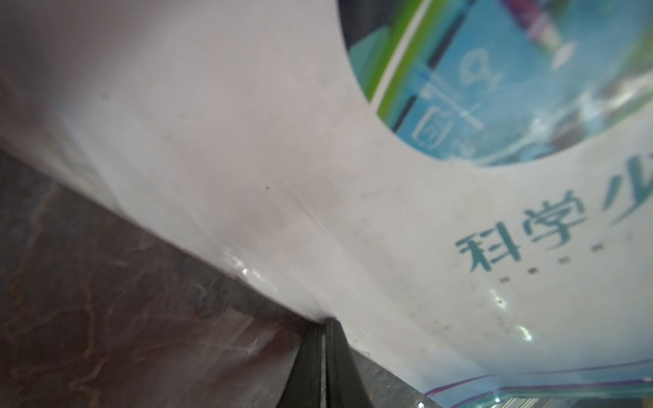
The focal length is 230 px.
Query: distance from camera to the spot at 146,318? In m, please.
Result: 0.074 m
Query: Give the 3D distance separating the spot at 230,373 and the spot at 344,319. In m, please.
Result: 0.050 m
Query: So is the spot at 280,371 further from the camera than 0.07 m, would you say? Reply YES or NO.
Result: YES
